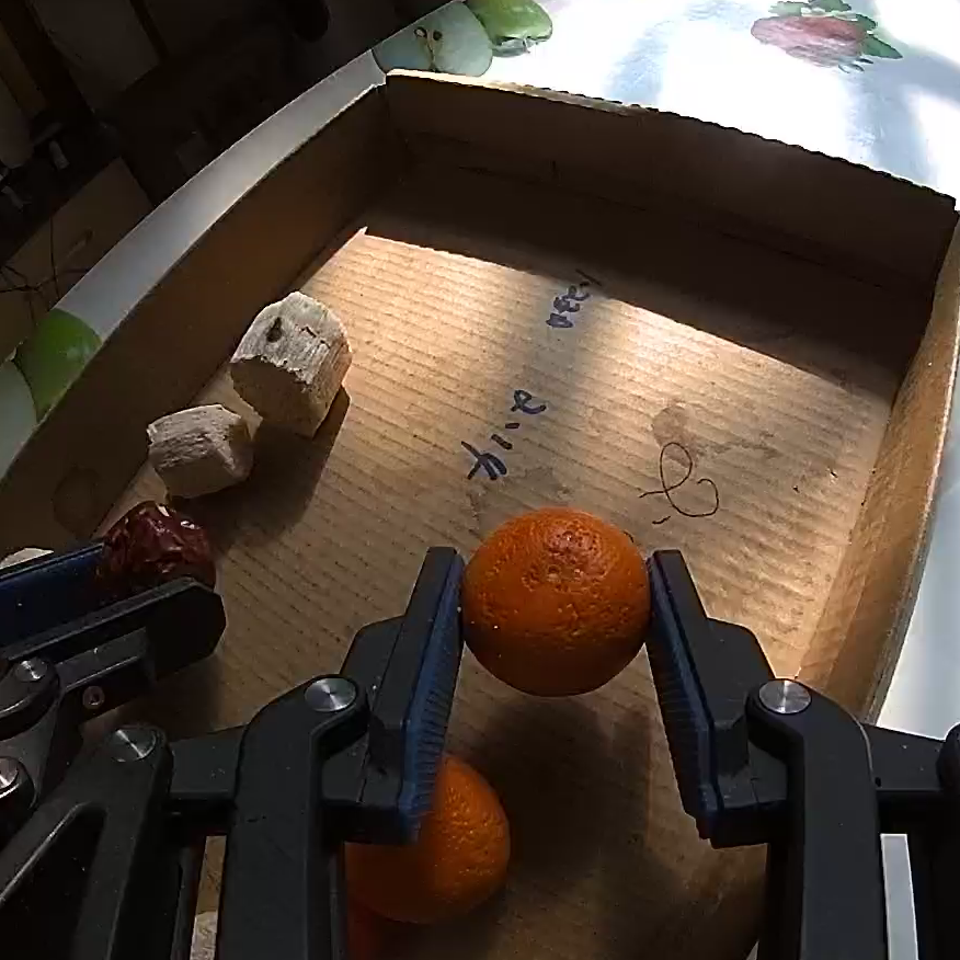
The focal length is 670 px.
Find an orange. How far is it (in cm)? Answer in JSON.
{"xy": [555, 592], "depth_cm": 10.3}
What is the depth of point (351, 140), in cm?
22.5
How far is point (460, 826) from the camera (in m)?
0.097
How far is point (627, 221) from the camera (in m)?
0.207
